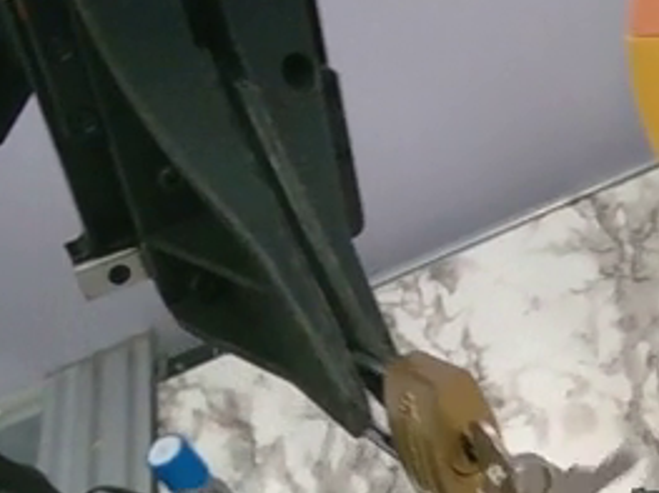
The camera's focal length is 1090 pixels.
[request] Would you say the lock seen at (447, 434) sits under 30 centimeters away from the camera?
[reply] Yep.
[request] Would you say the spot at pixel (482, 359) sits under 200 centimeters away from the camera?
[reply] Yep.
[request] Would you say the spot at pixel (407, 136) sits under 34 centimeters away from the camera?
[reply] Nope.
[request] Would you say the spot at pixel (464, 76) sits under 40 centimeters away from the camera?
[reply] Nope.
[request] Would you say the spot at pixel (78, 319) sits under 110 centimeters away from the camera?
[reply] Yep.
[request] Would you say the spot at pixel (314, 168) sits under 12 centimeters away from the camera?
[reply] Nope.
